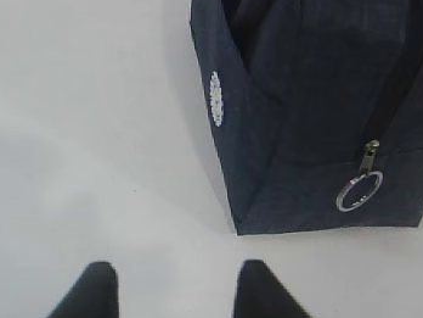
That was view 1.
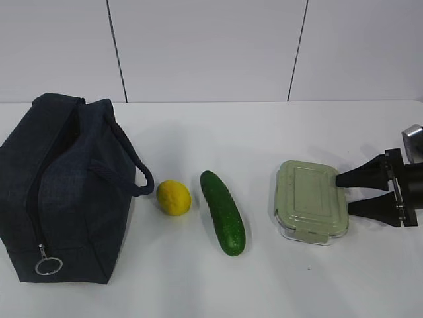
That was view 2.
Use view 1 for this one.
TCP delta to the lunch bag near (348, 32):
3.1 inches right, 1.0 inches up, 6.5 inches forward
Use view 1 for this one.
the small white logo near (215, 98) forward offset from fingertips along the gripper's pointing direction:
10.5 inches
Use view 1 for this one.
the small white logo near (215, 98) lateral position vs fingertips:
1.1 inches right
